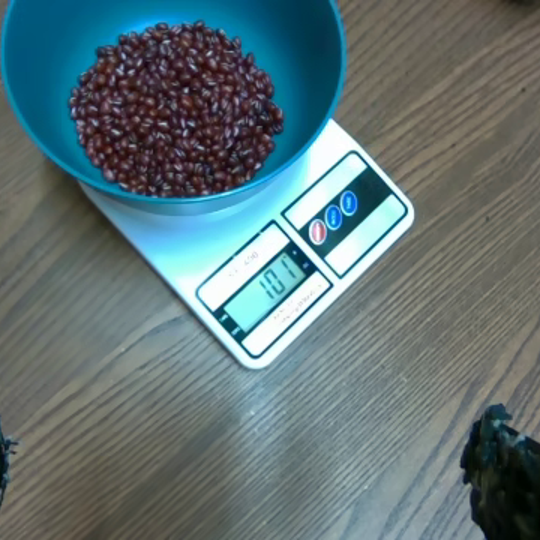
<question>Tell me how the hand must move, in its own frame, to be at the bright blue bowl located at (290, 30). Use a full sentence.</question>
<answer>The gripper should go 0.027 m to the right, 0.074 m up and 0.245 m forward.</answer>
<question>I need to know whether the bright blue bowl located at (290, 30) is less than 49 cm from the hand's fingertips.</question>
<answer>Yes</answer>
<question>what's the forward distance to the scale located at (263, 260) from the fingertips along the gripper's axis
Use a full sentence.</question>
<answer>In the gripper's forward direction, the gap from the tips to the scale located at (263, 260) measures 0.200 m.</answer>
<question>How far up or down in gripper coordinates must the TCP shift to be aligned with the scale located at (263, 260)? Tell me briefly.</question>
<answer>Go 0.052 m down.</answer>
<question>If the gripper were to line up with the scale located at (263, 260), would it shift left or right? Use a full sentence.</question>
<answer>Relative to my fingers, the scale located at (263, 260) is on my right.</answer>
